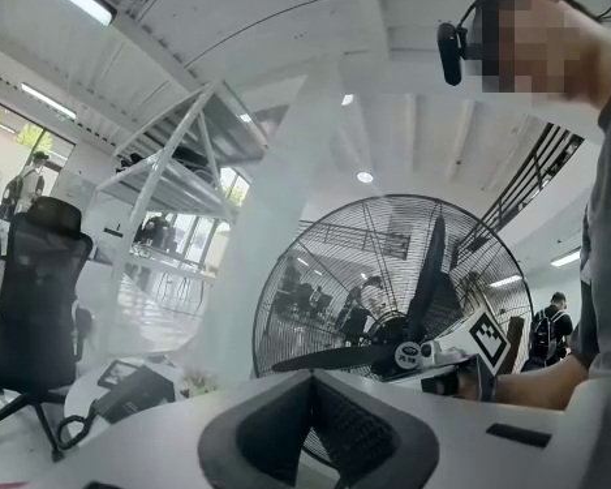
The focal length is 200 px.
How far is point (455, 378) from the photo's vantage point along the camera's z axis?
0.139 m

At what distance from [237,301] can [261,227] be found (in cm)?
34.2

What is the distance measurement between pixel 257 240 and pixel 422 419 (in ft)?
2.796

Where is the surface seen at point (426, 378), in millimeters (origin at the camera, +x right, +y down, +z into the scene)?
(117, 125, 143)

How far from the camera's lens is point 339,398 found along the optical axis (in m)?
0.075

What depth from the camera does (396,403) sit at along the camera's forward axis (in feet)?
0.196

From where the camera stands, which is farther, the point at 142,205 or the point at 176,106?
the point at 176,106

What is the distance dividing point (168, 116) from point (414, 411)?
1447 mm

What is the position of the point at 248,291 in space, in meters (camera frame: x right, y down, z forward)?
(-0.242, 0.194, 0.790)

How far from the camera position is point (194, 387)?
1.643ft

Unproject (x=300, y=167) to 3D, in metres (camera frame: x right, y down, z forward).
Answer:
(-0.025, -0.362, 0.908)

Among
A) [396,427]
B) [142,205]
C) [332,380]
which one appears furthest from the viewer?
[142,205]

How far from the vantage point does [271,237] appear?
2.734ft

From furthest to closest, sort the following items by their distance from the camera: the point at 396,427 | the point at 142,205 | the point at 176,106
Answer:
1. the point at 176,106
2. the point at 142,205
3. the point at 396,427

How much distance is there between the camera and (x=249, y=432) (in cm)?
5.4

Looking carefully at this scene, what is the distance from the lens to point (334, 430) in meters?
0.073

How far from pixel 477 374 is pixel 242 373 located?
80.3 cm

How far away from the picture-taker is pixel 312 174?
0.878 m

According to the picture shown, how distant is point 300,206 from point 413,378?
75.4cm

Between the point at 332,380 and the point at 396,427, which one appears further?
the point at 332,380

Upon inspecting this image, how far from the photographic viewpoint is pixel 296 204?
2.776ft

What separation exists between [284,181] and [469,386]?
3.038 feet

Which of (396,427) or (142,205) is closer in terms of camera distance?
(396,427)
